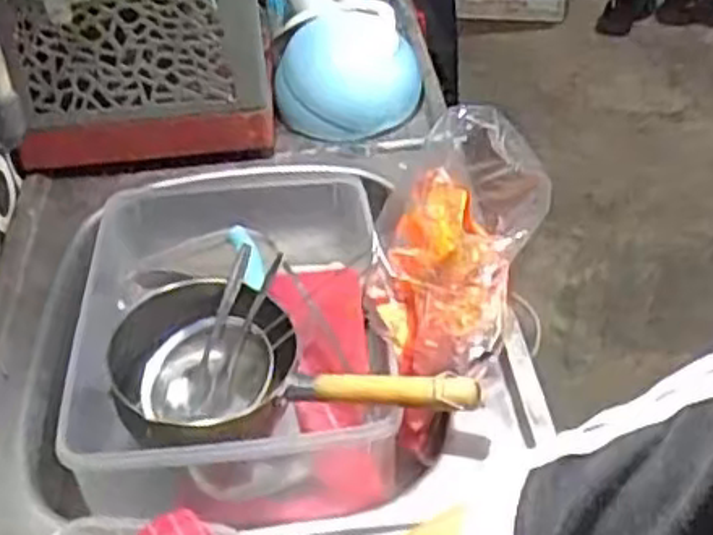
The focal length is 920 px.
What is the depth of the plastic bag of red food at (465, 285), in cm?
79.8
